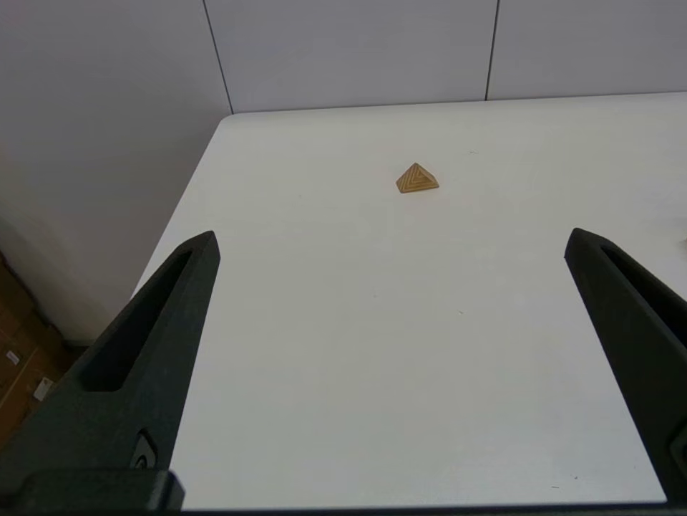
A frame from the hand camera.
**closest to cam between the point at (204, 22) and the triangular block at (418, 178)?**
the triangular block at (418, 178)

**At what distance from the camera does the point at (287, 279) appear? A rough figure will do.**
about 45 cm

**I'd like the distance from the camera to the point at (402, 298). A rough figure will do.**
about 42 cm

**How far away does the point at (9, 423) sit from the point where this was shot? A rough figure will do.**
about 109 cm

